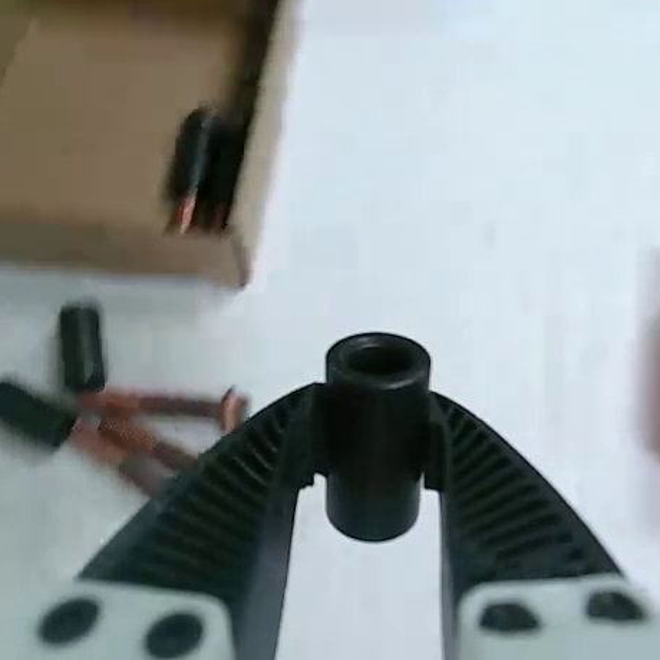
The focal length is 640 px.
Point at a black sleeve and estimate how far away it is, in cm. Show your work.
Position in the image: (378, 475)
Endpoints: (375, 333), (375, 541)
Size in the image = 541 - 333 = 208 px
True size ≈ 4.4 cm
Distance = focal length · true size / size in the image = 640 · 4.4 / 208 = 13.5 cm
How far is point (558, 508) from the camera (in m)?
0.099
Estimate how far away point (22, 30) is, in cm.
34.2
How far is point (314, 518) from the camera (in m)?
0.278
